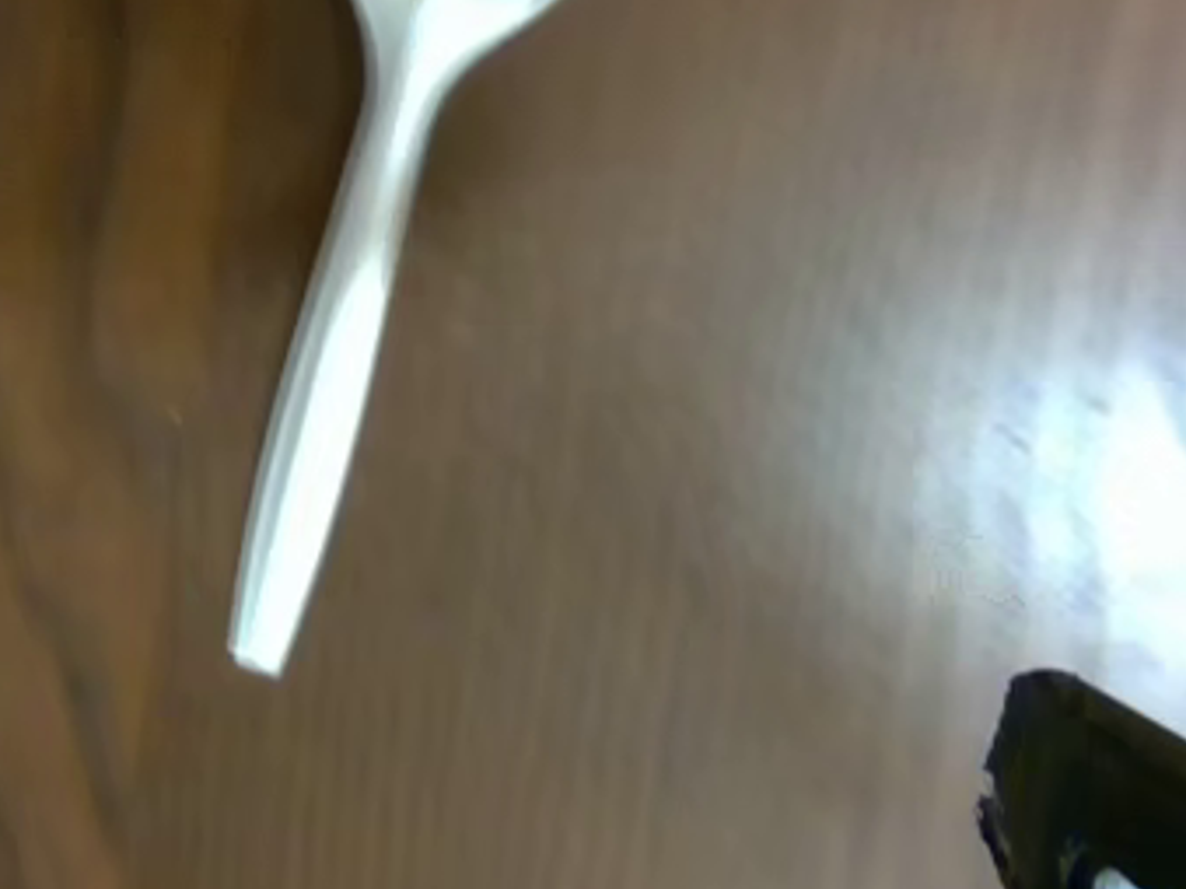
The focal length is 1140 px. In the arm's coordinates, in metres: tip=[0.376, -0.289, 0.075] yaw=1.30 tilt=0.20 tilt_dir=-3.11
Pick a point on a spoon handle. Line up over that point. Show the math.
Spoon handle: at (344, 309)
Spot straight below the gripper: (489, 431)
Error right in the image ≈ -0.022 m
Error up in the image ≈ 0.019 m
Image right, in the arm's axes = (cos(yaw), sin(yaw)) = (cos(1.30), sin(1.30)) = (0.267, 0.964)
Image up, in the arm's axes = (-sin(yaw), cos(yaw)) = (-0.964, 0.267)
Move = error right · image right + error up · image up = -0.022 · (0.267, 0.964) + 0.019 · (-0.964, 0.267) = (-0.024, -0.016) m
New position = tip + move = (0.376, -0.289) + (-0.024, -0.016) = (0.352, -0.305) m
Distance to move = √((-0.024)² + (-0.016)²) = 0.029 m
Lined up before the move (within 0.02 m)? 0.029 ≥ 0.02, so no
